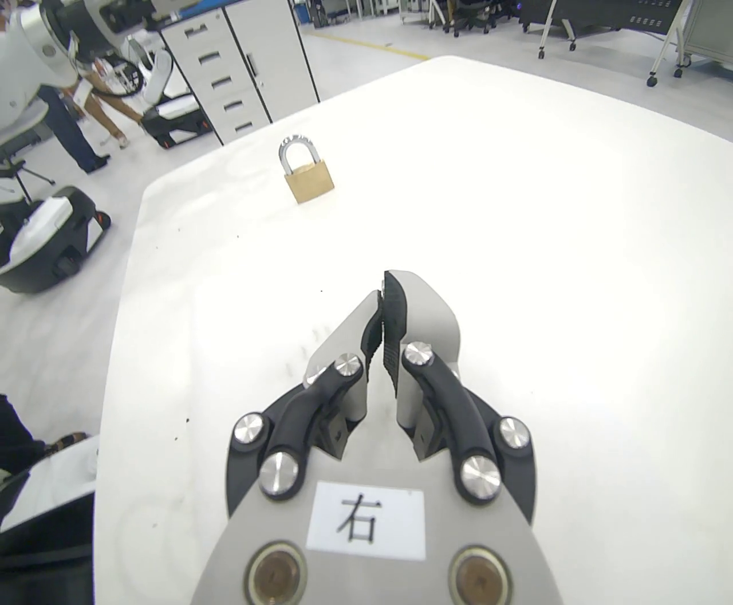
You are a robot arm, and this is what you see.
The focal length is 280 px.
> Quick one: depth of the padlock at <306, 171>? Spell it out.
twenty-eight centimetres
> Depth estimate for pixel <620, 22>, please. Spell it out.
one hundred eighty-three centimetres
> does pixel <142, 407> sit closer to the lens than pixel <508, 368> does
nope
